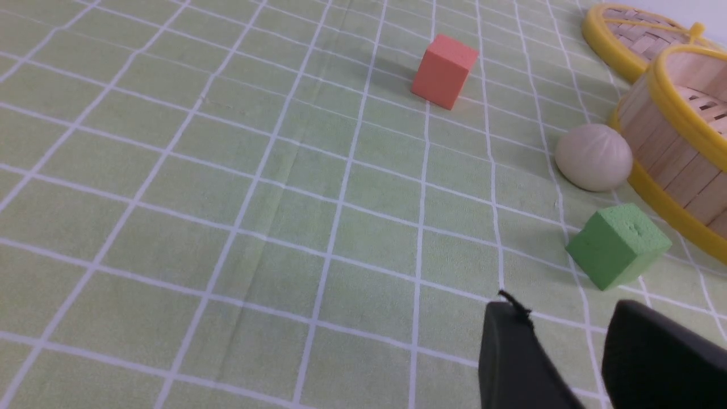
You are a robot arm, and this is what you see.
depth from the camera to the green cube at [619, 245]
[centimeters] about 29.8 centimeters
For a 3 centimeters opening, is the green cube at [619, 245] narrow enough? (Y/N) N
